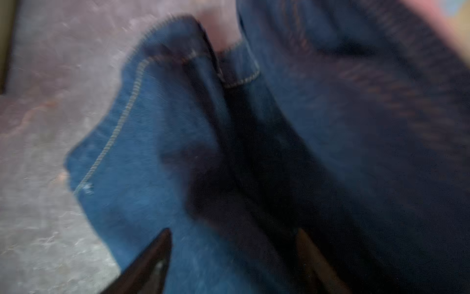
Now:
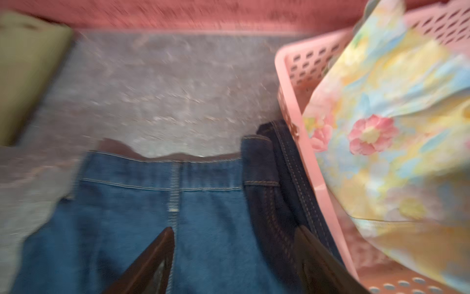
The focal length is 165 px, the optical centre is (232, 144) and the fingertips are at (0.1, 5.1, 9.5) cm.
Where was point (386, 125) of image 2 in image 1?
out of view
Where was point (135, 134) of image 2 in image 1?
[111, 49]
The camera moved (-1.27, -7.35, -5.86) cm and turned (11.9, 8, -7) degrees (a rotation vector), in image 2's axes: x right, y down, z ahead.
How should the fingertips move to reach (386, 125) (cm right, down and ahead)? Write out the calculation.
Match in image 1: out of view, so can't triangulate
Estimated depth: about 19.1 cm
Right of the camera: about 17.9 cm
Down from the camera: about -2.0 cm
Offset = (right, down, depth) - fingertips = (17.9, -2.0, 19.1) - (0.1, 5.1, 9.5) = (17.8, -7.1, 9.6) cm
Between the fingers? no
